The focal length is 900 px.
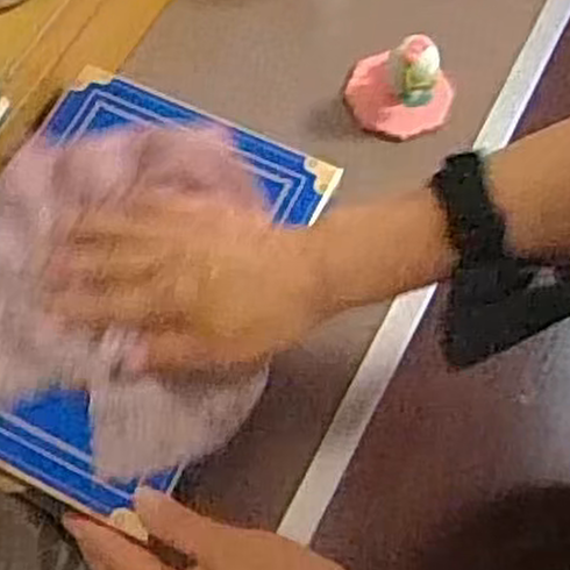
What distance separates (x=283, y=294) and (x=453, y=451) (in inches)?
11.35

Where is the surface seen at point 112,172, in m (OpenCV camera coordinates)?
(-0.111, -0.072, 0.565)

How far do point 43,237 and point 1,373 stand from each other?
0.301 ft

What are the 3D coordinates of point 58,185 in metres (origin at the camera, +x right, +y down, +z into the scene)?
(-0.143, -0.063, 0.556)

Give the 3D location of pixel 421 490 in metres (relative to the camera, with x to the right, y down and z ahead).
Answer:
(0.103, 0.158, 0.707)

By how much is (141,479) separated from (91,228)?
0.157m

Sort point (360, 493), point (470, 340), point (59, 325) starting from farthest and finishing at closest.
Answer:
1. point (360, 493)
2. point (59, 325)
3. point (470, 340)

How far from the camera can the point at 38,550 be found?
63.9 centimetres

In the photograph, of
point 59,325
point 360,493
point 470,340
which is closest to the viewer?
point 470,340

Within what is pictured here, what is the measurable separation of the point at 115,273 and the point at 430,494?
1.054ft

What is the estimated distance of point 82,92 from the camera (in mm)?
608

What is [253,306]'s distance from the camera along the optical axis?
503mm

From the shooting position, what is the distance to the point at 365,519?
0.696 metres

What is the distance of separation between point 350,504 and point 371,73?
0.337m

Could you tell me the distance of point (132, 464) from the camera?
50.2 centimetres

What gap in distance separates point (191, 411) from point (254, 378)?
4.1 centimetres

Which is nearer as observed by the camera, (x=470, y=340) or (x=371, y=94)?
(x=470, y=340)

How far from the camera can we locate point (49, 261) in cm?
54.7

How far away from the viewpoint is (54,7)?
596 millimetres

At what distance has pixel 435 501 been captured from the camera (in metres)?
0.704

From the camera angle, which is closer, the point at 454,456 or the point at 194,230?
the point at 194,230

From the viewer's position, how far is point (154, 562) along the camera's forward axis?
47.8 centimetres

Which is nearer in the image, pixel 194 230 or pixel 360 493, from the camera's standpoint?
pixel 194 230
